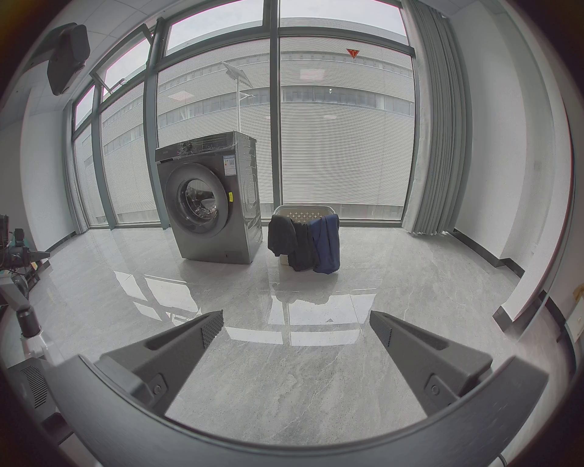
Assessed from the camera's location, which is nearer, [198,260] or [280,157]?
[198,260]

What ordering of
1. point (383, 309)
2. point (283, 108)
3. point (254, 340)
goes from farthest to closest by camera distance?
point (283, 108) > point (383, 309) > point (254, 340)

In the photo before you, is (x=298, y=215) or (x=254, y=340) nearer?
(x=254, y=340)

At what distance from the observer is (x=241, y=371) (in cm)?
45.3

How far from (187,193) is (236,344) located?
0.927 meters

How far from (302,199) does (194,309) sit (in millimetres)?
1346

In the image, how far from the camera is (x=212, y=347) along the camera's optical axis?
526 millimetres

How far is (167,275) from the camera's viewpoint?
918 mm

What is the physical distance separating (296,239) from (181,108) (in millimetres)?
1853

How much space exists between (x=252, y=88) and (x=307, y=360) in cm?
198.4

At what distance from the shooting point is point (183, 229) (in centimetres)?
92.5

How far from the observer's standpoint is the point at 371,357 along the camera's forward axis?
0.480 metres

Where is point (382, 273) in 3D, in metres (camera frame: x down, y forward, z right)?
(0.263, 0.941, 0.592)

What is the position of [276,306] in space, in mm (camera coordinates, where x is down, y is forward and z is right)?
(366, 746, -77)

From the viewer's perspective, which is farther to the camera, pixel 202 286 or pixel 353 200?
pixel 353 200

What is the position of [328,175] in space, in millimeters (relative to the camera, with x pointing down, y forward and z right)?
(-580, 1510, 362)

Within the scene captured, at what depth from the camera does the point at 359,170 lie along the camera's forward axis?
1.472 m

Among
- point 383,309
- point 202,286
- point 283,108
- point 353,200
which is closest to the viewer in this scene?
point 383,309

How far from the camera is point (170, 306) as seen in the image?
0.688 metres

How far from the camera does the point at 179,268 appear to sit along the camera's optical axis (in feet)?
3.286

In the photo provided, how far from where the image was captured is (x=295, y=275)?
964mm

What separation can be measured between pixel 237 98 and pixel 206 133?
465 mm

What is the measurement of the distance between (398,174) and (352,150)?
0.590 meters
